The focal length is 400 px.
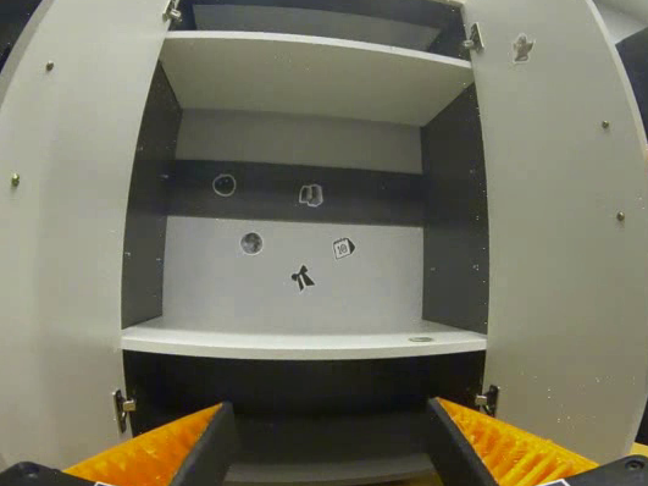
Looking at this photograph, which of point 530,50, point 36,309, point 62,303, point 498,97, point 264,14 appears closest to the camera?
point 36,309

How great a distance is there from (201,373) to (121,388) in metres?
0.281

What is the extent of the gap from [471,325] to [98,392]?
0.484 meters

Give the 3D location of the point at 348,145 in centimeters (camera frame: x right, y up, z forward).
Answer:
(4.5, 20.4, 70.2)

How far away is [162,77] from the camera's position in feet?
1.674

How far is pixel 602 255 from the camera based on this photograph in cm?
28.1

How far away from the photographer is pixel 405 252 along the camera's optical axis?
2.333ft

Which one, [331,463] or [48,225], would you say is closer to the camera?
[48,225]

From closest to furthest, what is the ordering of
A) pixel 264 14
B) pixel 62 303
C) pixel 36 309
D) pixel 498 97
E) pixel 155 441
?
pixel 155 441
pixel 36 309
pixel 62 303
pixel 498 97
pixel 264 14

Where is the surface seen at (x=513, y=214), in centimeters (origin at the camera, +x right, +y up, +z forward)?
(22.3, 3.7, 42.1)

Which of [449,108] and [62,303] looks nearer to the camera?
[62,303]

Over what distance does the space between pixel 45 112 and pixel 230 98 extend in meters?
0.465

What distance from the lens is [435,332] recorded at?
52.9cm

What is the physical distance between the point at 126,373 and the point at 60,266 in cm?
20.5

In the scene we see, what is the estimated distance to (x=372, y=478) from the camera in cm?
41.6

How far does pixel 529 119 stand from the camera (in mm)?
385

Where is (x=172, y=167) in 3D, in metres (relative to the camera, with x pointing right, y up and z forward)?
(-0.271, 0.151, 0.649)

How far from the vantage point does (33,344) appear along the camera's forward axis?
20.0cm

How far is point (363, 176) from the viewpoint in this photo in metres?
0.703

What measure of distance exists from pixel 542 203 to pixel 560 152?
0.217ft

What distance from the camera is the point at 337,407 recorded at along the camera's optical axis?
2.170 ft

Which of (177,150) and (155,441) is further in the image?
(177,150)

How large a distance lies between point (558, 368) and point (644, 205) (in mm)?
197
